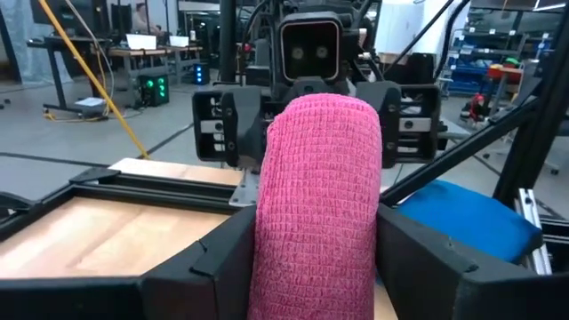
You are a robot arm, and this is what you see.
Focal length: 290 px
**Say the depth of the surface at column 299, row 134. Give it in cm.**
10.0 cm

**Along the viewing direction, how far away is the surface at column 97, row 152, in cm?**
271.2 cm

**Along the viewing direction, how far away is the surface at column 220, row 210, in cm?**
48.5 cm

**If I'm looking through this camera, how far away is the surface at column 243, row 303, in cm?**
8.2 cm

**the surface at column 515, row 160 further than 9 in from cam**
Yes

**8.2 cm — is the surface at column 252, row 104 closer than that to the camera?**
No

